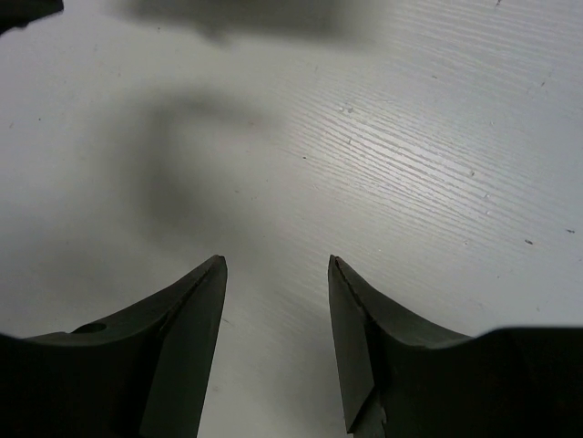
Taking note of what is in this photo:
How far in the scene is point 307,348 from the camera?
0.247m

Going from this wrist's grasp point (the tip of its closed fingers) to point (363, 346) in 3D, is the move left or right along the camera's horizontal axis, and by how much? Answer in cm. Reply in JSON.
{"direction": "right", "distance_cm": 2.2}

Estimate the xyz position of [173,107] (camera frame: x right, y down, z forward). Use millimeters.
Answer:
(-98, -97, 294)

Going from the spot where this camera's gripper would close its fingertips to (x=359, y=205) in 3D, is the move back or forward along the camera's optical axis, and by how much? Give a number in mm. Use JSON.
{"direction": "forward", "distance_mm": 92}

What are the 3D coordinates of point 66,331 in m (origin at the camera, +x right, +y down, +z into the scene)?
(-0.201, 0.096, 0.316)

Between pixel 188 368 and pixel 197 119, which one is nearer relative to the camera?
pixel 188 368

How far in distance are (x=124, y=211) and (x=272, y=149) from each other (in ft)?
0.467

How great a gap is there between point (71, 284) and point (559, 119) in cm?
39.0

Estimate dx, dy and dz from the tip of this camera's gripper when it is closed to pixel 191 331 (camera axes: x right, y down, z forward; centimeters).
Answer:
(-2.1, 1.3, -5.2)

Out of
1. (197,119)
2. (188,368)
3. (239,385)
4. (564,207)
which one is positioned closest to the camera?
(188,368)

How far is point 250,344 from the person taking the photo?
26.0 centimetres

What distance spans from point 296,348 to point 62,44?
354 mm

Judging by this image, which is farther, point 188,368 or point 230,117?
point 230,117

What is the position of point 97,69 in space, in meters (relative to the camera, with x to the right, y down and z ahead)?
(-0.178, -0.141, 0.323)

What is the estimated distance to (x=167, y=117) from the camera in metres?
0.295

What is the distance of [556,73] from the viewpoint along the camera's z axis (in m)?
0.209

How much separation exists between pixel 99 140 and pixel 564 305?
14.49 inches

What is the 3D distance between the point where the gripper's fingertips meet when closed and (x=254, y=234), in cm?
11.7

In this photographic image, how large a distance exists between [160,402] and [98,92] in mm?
327

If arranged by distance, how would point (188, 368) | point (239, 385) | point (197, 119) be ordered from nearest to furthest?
point (188, 368)
point (239, 385)
point (197, 119)

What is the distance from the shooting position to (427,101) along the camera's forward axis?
231 millimetres

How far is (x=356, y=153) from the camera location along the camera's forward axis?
24.4 centimetres

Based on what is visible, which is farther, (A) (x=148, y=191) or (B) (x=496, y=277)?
(A) (x=148, y=191)

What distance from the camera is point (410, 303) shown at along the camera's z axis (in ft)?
0.746

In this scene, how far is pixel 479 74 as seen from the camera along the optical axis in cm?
22.2

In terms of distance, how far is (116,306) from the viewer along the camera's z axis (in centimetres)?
30.1
